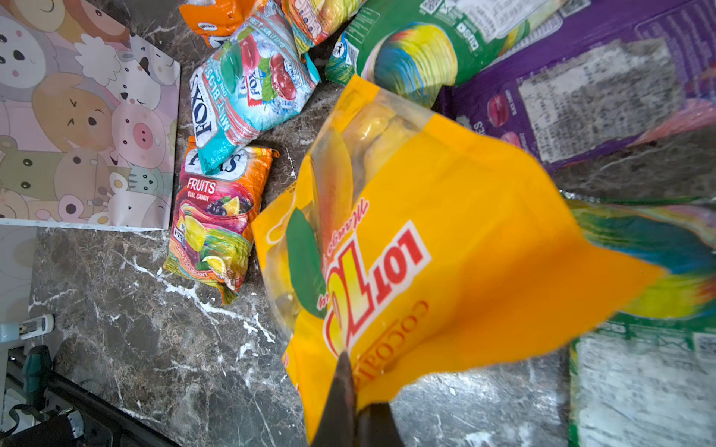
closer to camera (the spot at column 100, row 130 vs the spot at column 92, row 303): the spot at column 100, row 130
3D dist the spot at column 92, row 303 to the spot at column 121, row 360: 110 millimetres
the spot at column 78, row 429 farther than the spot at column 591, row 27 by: 210 millimetres
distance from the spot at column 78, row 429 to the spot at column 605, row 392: 584 millimetres
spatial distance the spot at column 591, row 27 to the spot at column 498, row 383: 205 millimetres
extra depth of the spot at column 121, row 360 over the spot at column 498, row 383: 177 millimetres
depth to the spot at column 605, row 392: 130 millimetres
